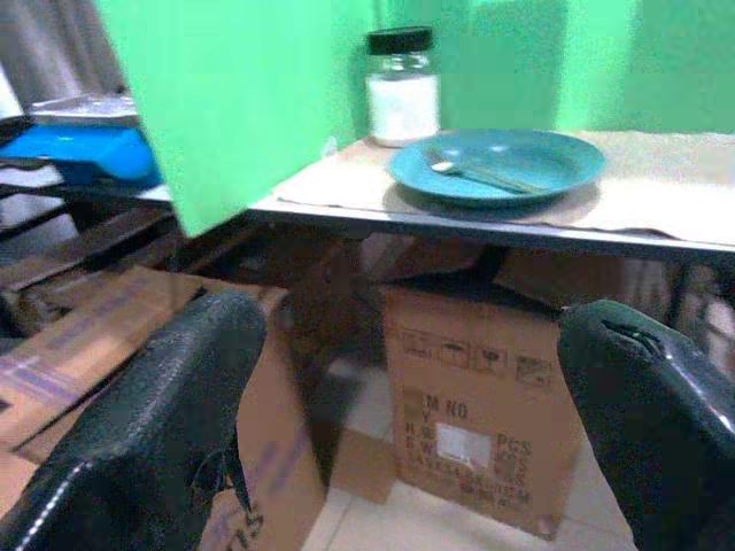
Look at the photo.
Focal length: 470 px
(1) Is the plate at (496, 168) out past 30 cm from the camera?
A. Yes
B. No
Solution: A.
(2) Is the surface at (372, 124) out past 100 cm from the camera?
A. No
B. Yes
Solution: A.
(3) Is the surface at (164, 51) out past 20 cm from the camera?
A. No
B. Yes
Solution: B.
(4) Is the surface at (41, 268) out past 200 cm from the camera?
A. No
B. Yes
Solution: A.
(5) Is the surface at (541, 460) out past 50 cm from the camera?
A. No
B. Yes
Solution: B.
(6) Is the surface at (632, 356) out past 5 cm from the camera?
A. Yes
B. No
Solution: A.
